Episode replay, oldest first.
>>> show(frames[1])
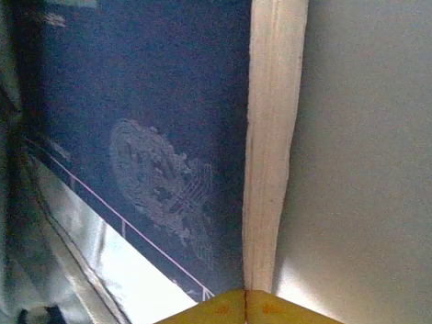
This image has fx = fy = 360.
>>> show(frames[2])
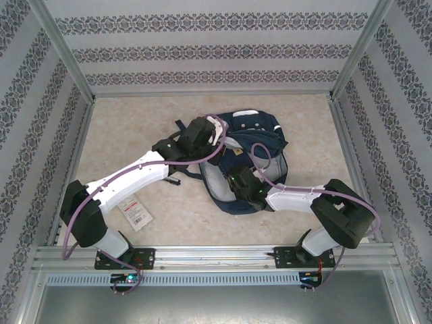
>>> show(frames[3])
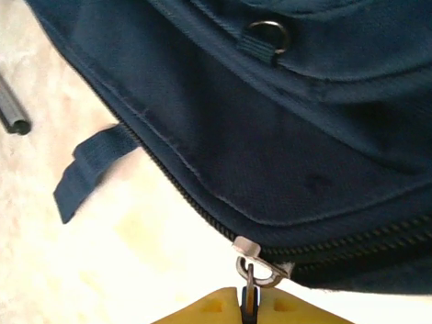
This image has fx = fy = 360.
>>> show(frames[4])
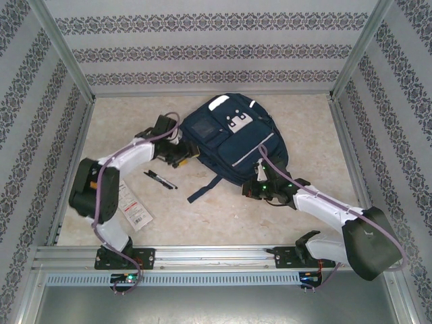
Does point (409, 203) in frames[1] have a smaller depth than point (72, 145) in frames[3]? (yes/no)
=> Yes.
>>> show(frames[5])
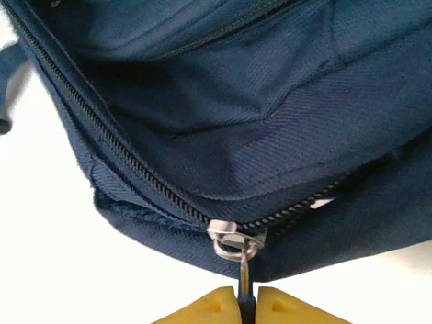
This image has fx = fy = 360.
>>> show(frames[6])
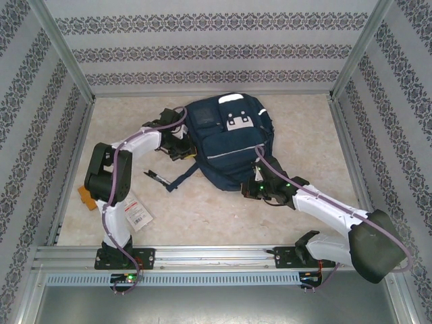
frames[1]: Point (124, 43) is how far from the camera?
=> 124mm.
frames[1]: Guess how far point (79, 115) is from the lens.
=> 158mm.
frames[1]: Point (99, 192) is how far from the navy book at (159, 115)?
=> 63mm.
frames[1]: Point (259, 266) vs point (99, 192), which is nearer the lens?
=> Point (259, 266).
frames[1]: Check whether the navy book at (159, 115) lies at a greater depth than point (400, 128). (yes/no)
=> Yes.
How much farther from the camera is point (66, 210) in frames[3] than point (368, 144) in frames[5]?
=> 146mm.
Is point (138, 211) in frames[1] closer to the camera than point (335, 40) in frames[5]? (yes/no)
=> No.
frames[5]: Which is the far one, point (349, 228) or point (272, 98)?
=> Point (272, 98).
